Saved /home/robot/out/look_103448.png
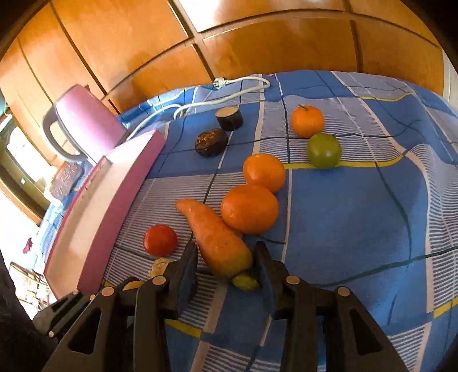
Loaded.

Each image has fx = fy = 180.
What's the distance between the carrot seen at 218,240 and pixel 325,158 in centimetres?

11.2cm

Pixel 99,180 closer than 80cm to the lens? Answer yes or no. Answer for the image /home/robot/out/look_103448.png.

yes

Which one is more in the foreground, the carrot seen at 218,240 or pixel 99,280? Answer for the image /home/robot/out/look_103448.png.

the carrot seen at 218,240

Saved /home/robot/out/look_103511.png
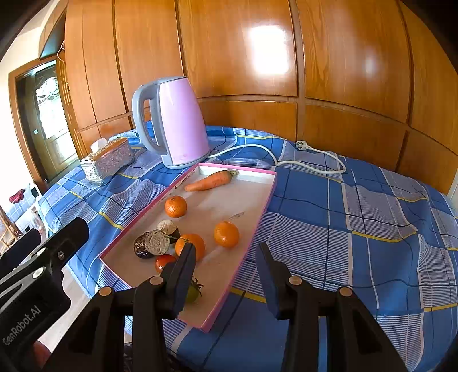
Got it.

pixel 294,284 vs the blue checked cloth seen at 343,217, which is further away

the blue checked cloth seen at 343,217

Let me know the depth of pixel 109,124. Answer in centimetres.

80.0cm

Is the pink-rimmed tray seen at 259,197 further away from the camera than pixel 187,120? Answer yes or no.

no

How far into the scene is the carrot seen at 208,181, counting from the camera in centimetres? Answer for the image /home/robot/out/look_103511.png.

35.4cm

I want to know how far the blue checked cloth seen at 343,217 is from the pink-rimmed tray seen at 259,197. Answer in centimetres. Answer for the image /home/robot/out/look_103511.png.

17.1cm

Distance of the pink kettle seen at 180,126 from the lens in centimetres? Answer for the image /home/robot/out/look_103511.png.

39.7cm

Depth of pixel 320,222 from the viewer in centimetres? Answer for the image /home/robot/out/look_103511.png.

27.5cm

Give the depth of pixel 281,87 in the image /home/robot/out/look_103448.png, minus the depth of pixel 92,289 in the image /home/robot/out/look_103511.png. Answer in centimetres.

6.3cm

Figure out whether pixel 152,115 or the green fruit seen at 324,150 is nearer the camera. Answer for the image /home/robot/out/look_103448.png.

the green fruit seen at 324,150

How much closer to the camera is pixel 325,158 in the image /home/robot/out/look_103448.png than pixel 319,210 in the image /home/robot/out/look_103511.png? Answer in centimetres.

16.5cm

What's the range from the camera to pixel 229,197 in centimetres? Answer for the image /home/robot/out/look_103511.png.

34.0cm

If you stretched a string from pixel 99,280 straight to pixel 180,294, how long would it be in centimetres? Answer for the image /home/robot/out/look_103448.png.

15.1cm

